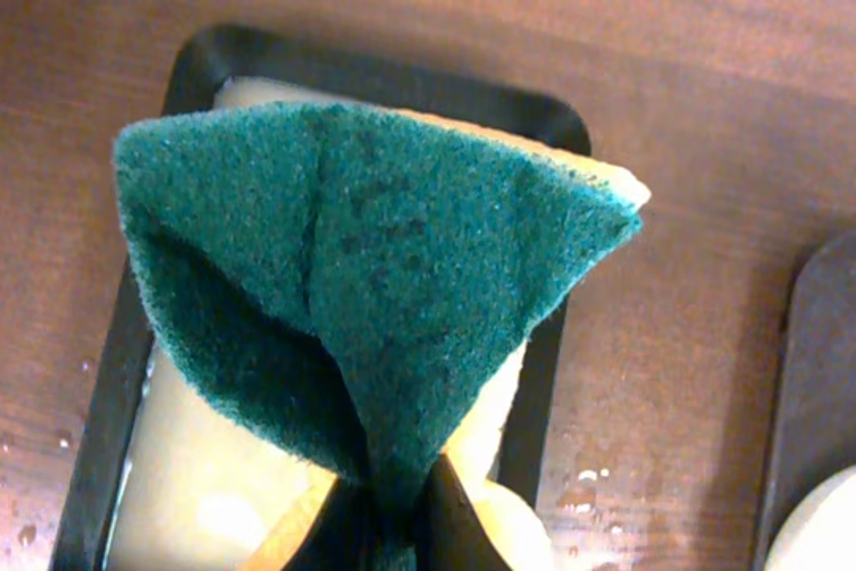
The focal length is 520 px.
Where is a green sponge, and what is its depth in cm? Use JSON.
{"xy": [363, 245], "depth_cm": 7.6}
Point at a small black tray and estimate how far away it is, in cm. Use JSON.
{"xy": [230, 53], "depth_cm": 23.9}
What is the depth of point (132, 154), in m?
0.07
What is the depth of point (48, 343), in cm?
24.6
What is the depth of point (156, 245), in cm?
7.5
